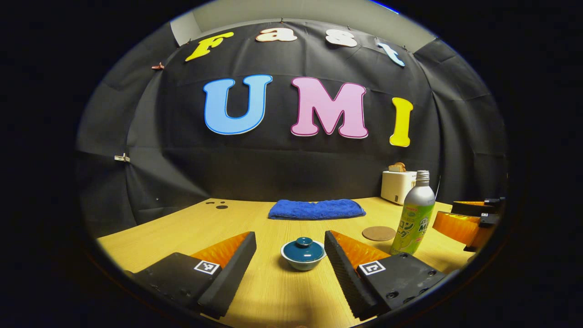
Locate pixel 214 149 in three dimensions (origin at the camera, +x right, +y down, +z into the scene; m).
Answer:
(-0.347, -0.087, 0.588)

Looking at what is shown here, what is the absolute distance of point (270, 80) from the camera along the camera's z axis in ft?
1.798

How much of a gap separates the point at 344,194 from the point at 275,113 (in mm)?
542

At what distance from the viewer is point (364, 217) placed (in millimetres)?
448

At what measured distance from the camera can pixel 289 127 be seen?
23.48 inches

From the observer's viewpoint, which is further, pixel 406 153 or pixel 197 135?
pixel 406 153

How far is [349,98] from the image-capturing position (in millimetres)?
581

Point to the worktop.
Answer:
(273,291)

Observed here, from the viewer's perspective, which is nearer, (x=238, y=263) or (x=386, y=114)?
(x=238, y=263)

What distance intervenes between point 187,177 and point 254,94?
0.559m

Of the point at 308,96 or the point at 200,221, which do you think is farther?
the point at 308,96

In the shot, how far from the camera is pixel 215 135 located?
0.571 m

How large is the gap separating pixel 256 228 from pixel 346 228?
274 millimetres

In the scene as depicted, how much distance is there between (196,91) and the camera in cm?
51.0

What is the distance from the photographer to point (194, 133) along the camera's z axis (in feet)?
1.813

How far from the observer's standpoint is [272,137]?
1.968ft

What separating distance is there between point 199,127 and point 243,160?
0.288 metres

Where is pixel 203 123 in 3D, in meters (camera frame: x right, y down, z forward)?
(-0.401, -0.223, 0.549)

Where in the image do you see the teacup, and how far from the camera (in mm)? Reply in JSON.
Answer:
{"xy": [303, 258], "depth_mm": 184}
